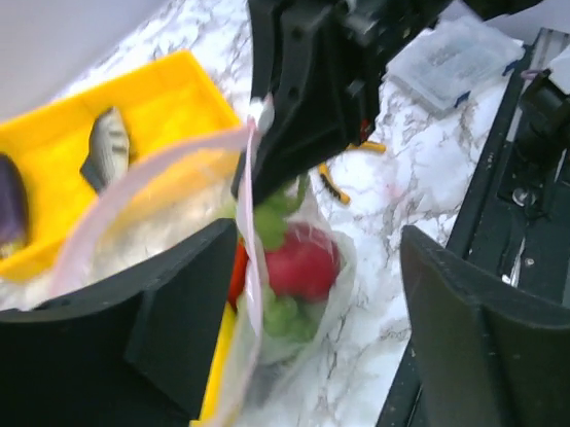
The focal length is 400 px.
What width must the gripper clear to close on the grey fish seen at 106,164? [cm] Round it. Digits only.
7

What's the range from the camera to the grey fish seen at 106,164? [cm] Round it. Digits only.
58

